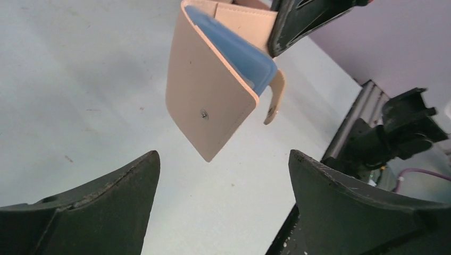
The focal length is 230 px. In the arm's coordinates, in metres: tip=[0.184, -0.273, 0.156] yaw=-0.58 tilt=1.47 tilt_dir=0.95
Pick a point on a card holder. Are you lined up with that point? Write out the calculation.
Card holder: at (223, 70)
Spot straight below the gripper: (173, 208)
Offset right in the picture ≈ -0.023 m (measured parallel to the ground, though from here the point appears right of the landing spot)
Offset up in the picture ≈ 0.017 m
Picture right, in the arm's axes = (cos(yaw), sin(yaw)) = (cos(-0.58), sin(-0.58)) = (0.836, -0.548)
Picture up, in the arm's axes = (-sin(yaw), cos(yaw)) = (0.548, 0.836)
Move = offset right * picture right + offset up * picture up = -0.023 * (0.836, -0.548) + 0.017 * (0.548, 0.836) = (-0.010, 0.027) m
Goal = tip + move = (0.184, -0.273) + (-0.010, 0.027) = (0.174, -0.246) m
Length of the move = sqrt((-0.010)^2 + 0.027^2) = 0.029 m
Lined up (within 0.02 m)? 0.029 >= 0.02, so no
